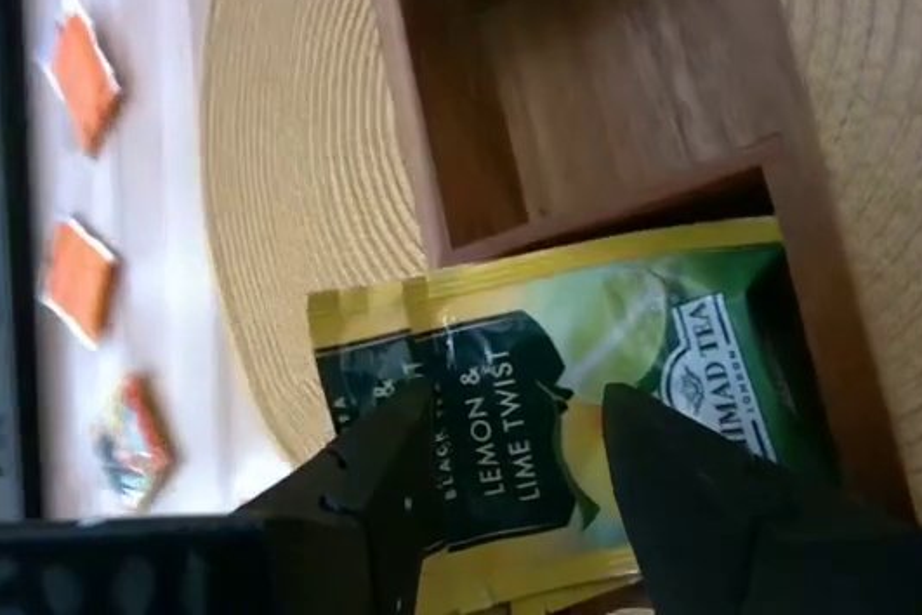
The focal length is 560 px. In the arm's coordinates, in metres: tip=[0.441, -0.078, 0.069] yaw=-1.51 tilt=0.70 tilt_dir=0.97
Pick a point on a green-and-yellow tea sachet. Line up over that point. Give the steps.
Green-and-yellow tea sachet: at (617, 327)
Going straight down, the gripper lands at: (527, 405)
Error right in the picture ~ 0.015 m
Error up in the picture ~ 0.015 m
Picture right, in the arm's axes = (cos(yaw), sin(yaw)) = (cos(-1.51), sin(-1.51)) = (0.061, -0.998)
Picture up, in the arm's axes = (-sin(yaw), cos(yaw)) = (0.998, 0.061)
Move = error right * picture right + error up * picture up = 0.015 * (0.061, -0.998) + 0.015 * (0.998, 0.061) = (0.016, -0.014) m
Goal = tip + move = (0.441, -0.078) + (0.016, -0.014) = (0.457, -0.092) m
Distance to move = sqrt(0.016**2 + (-0.014)**2) = 0.021 m
Lined up to begin with (within 0.02 m)? 0.021 >= 0.02, so no
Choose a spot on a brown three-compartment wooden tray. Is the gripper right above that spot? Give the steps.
Brown three-compartment wooden tray: at (612, 94)
Going straight down, the gripper lands at: (527, 405)
Error right in the picture ~ 0.002 m
Error up in the picture ~ 0.079 m
Picture right, in the arm's axes = (cos(yaw), sin(yaw)) = (cos(-1.51), sin(-1.51)) = (0.061, -0.998)
Picture up, in the arm's axes = (-sin(yaw), cos(yaw)) = (0.998, 0.061)
Move = error right * picture right + error up * picture up = 0.002 * (0.061, -0.998) + 0.079 * (0.998, 0.061) = (0.079, 0.003) m
Goal = tip + move = (0.441, -0.078) + (0.079, 0.003) = (0.520, -0.075) m
Distance to move = sqrt(0.079**2 + 0.003**2) = 0.079 m
Lined up (within 0.02 m)? 0.079 >= 0.02, so no
